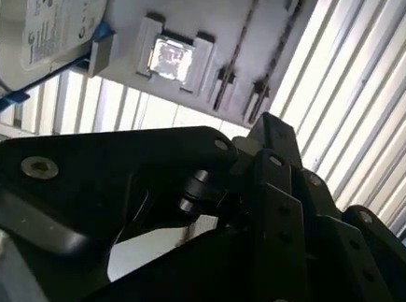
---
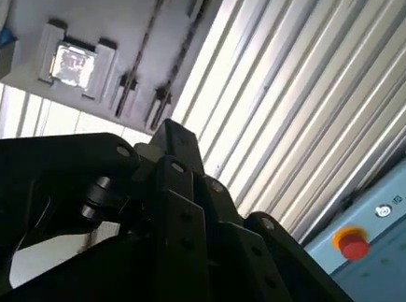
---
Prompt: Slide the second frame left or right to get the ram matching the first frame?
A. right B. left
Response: A

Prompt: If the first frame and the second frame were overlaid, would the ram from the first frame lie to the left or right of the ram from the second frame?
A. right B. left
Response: A

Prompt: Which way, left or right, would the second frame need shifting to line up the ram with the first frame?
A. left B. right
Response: B

